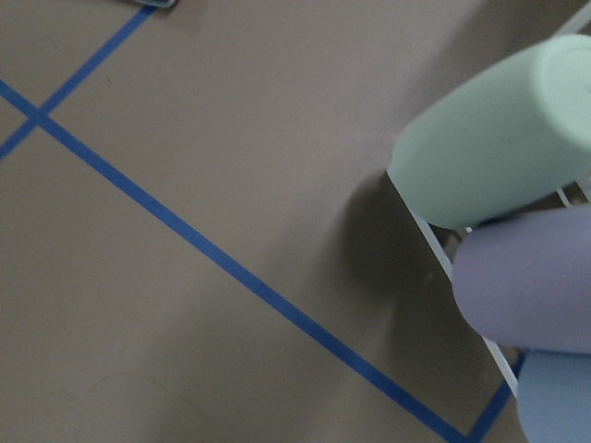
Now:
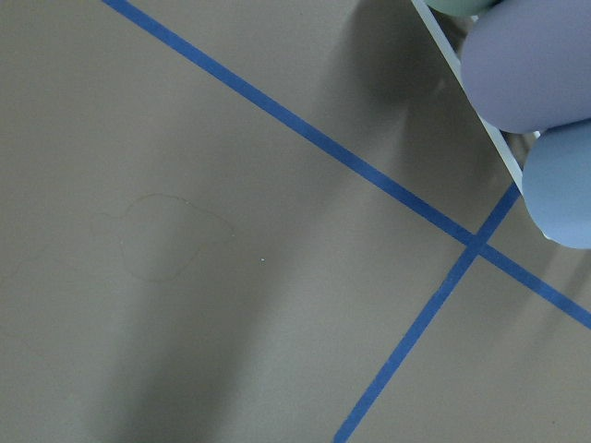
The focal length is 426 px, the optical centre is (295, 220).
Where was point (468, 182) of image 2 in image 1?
[458, 378]
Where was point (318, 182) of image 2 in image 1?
[304, 370]
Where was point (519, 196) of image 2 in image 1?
[511, 395]
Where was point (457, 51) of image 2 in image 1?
[444, 247]
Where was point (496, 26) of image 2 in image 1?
[486, 253]
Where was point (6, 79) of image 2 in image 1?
out of view
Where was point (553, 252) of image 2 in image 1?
out of view
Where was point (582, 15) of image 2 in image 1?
[572, 272]
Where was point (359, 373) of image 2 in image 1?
out of view
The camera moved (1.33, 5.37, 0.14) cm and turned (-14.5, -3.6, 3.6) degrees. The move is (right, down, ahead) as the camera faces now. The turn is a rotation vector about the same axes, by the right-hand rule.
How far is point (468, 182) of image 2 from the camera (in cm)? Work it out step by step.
Same point in image 1: (458, 378)
Lens distortion: small
With the camera's turn undone = (458, 378) rotated by (14.5, 3.6, -3.6) degrees = (486, 255)
Parallax in y = 255 - 182 = 73 px
Pixels from centre = 255 - 220 = 35 px
Depth = (focal length · move down - pixels from centre · move ahead) / parallax = (426 · 5.37 - 35 · 0.14) / 73 = (2287.62 - 4.9) / 73 = 2282.72 / 73 = 31.3 cm
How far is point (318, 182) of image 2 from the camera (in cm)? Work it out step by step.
Same point in image 1: (304, 370)
Lens distortion: small
With the camera's turn undone = (304, 370) rotated by (14.5, 3.6, -3.6) degrees = (335, 255)
Parallax in y = 255 - 182 = 73 px
Pixels from centre = 255 - 220 = 35 px
Depth = (focal length · move down - pixels from centre · move ahead) / parallax = (426 · 5.37 - 35 · 0.14) / 73 = (2287.62 - 4.9) / 73 = 2282.72 / 73 = 31.3 cm
